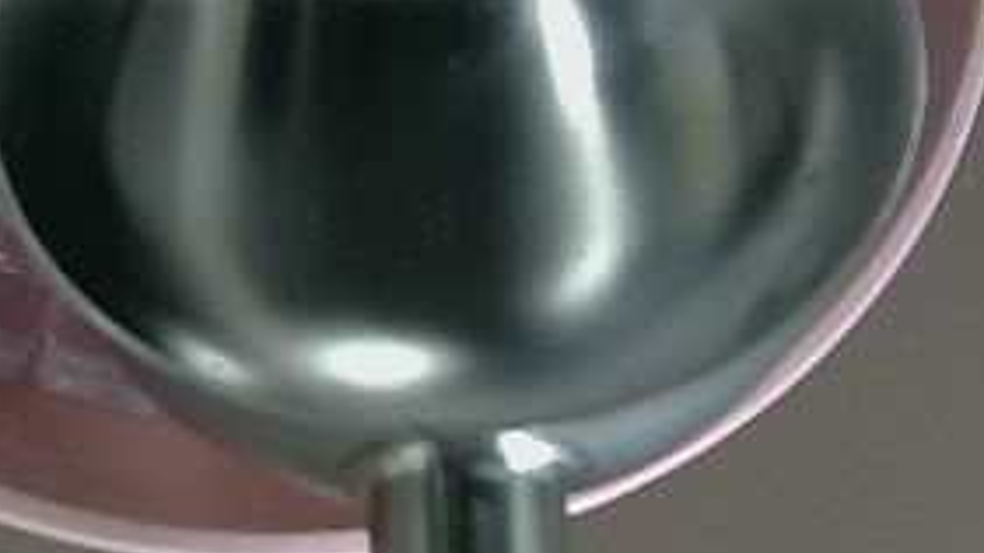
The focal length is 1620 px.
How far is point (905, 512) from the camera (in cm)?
30.0
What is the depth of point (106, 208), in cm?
12.9
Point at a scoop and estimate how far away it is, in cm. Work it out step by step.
Position in the image: (449, 211)
Endpoints: (169, 405), (923, 93)
Span in the image = √((923 − 169)² + (405 − 93)²) = 816 px
Physical span ≈ 6.5 cm
Depth = focal length × physical span ÷ span in the image = 1620 × 6.5 ÷ 816 = 12.9 cm
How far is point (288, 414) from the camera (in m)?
0.118
